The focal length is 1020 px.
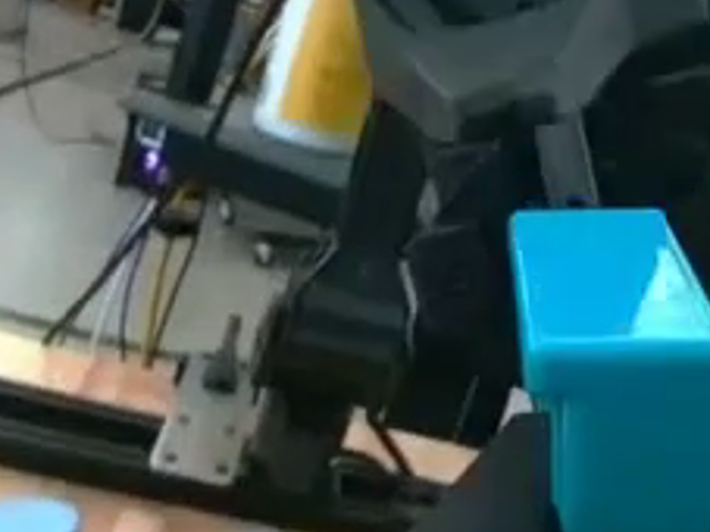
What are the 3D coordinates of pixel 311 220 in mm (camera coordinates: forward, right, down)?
(977, -37, -43)

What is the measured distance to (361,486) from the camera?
0.677 meters

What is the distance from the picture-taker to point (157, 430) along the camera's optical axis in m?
0.677

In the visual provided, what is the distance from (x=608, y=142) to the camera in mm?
200

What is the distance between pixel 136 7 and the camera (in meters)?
5.082

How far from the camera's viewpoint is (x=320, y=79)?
3.247 feet

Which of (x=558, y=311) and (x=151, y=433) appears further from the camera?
(x=151, y=433)

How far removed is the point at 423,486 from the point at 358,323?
163mm

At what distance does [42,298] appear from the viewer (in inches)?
116.54

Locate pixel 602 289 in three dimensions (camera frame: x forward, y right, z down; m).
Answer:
(0.087, 0.022, 0.002)

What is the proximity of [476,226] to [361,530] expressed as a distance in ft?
1.527

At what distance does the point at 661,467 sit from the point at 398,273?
0.518 meters

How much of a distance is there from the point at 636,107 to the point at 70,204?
3.764 meters

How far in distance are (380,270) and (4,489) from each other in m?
0.240

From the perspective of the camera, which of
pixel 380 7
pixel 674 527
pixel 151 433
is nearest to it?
pixel 674 527

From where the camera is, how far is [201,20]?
105.9 centimetres

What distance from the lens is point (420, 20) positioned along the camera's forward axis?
172 mm

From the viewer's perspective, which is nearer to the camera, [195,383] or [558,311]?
[558,311]

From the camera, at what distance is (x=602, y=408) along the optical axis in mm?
76

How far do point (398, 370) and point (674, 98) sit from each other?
424 mm

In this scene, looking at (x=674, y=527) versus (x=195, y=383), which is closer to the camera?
(x=674, y=527)

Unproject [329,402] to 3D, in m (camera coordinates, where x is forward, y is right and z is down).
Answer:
(0.634, -0.013, 0.084)

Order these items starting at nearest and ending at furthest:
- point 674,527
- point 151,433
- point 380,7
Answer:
point 674,527 → point 380,7 → point 151,433
